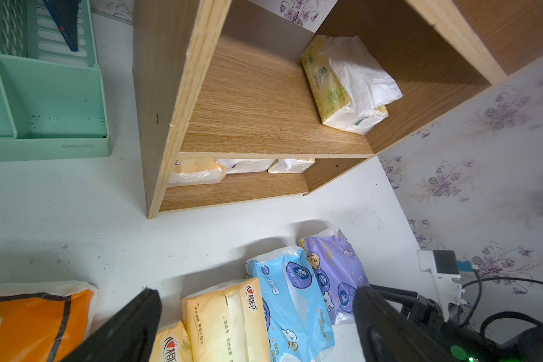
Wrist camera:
**How far ahead, along the approach direction, is the purple pack at (x=332, y=257) from the gripper fingers (m)?**
Looks like 0.21 m.

**Sideways adjustment for the purple pack at (x=332, y=257) (m)?**
0.13 m to the right, roughly.

**The light blue pack at (x=299, y=328): still ahead of the fingertips after they advance 0.2 m in the direction they face? Return a boolean.**
false

**From the camera, how far is the cream-yellow bottom pack at (x=224, y=319) (m)?**
0.24 m, roughly.

**how much to move the arm left or right and up or down so it lines up with the light blue pack at (x=299, y=328)
Answer in m.**
The offset is 0.06 m to the right and 0.21 m down.

**What lateral offset do the fingertips have to make up to be aligned with the cream-yellow bottom pack at (x=224, y=319) (m)?**
0.04 m to the left or so.

